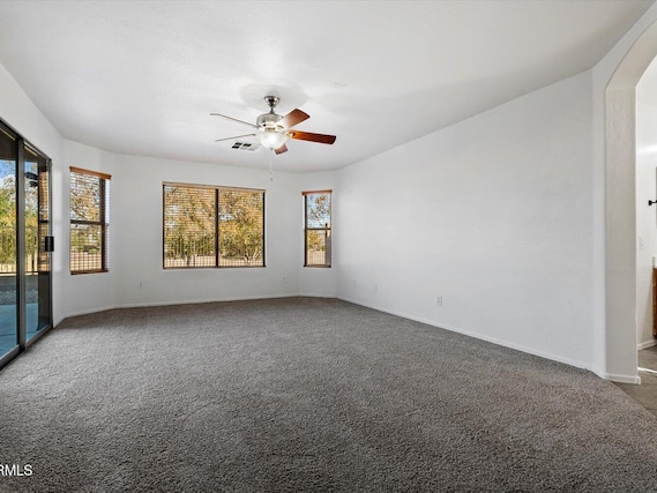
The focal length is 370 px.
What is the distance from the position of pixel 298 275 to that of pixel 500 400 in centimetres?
556

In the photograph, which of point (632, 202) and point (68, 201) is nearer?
point (632, 202)

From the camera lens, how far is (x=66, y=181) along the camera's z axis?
213 inches

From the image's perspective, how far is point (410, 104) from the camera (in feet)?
13.5

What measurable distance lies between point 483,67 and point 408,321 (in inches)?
133

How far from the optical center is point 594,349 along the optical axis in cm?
332

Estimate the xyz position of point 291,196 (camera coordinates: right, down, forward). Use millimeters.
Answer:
(-789, -1049, 7816)

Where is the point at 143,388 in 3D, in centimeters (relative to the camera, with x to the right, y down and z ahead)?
(-144, 110, 283)

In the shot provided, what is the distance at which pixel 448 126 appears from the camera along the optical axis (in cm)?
487

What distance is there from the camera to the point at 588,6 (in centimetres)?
248

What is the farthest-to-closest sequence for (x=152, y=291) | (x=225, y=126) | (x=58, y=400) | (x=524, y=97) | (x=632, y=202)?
(x=152, y=291) → (x=225, y=126) → (x=524, y=97) → (x=632, y=202) → (x=58, y=400)

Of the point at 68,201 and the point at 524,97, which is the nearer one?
the point at 524,97

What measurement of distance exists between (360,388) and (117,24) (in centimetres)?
319

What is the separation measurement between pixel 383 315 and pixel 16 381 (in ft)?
14.5

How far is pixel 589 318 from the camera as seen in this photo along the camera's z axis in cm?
335

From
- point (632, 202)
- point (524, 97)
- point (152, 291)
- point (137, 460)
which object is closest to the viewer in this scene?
point (137, 460)

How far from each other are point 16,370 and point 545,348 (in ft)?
16.2

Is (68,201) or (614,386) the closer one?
(614,386)

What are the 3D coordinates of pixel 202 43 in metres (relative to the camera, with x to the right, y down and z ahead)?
(-0.97, -1.56, 2.82)

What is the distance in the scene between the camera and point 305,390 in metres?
2.83

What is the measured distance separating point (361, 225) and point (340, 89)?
3.31 m

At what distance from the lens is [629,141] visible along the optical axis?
3.12 m

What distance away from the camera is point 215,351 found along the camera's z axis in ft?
12.5
